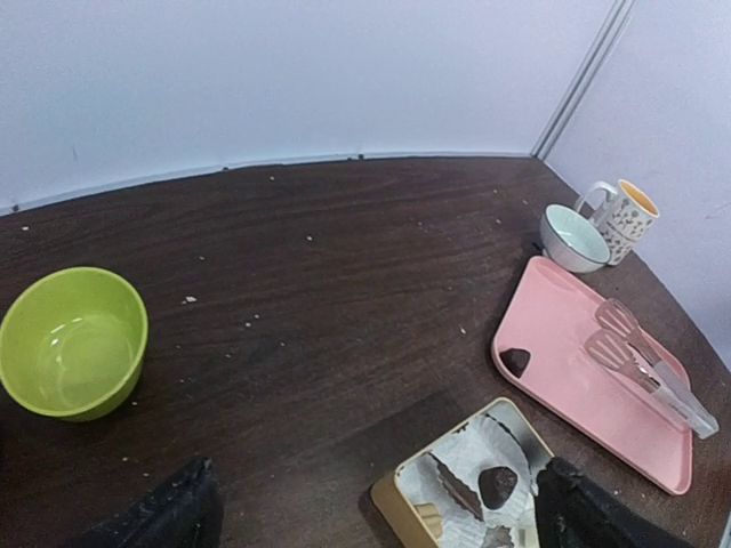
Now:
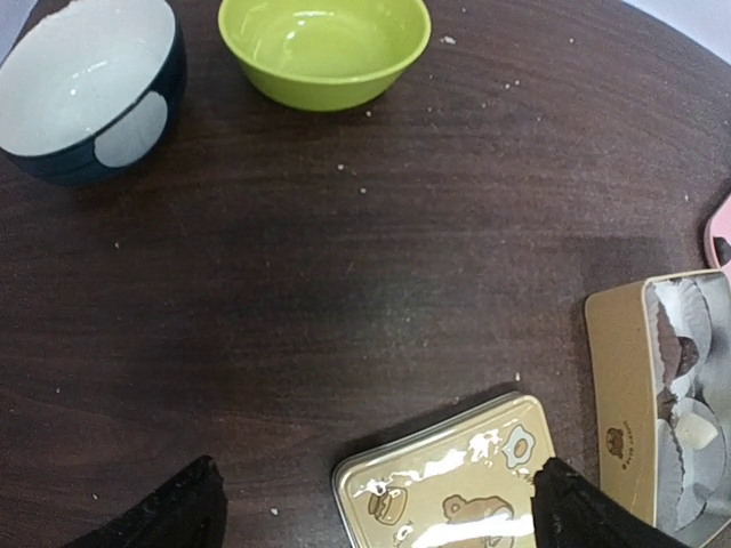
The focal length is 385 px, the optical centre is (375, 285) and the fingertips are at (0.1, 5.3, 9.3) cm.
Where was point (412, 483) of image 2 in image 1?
out of view
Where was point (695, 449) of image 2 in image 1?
out of view
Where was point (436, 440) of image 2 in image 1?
out of view
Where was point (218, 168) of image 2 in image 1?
[40, 480]
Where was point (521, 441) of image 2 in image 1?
out of view
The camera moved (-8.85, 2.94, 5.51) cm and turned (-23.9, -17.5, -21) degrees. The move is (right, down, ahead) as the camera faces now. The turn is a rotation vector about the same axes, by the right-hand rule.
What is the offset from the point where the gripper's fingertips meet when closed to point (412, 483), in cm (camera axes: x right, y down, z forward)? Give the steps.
In image 1: out of view, so can't triangulate
Estimated depth ≈ 16.8 cm
Right of the camera ≈ 1.8 cm
Down from the camera ≈ 9.5 cm
From the fingertips = (right, down, depth) − fingertips = (1.8, 9.5, 16.8) − (0.1, 5.3, 9.3) = (1.7, 4.2, 7.5) cm
If I closed now, would that point be between the fingertips? no
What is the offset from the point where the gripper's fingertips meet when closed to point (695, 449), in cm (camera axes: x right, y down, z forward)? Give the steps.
In image 1: out of view, so can't triangulate
Estimated depth ≈ 18.5 cm
Right of the camera ≈ 22.0 cm
Down from the camera ≈ 11.3 cm
From the fingertips = (right, down, depth) − fingertips = (22.0, 11.3, 18.5) − (0.1, 5.3, 9.3) = (21.9, 6.0, 9.2) cm
If I closed now, would that point be between the fingertips? no
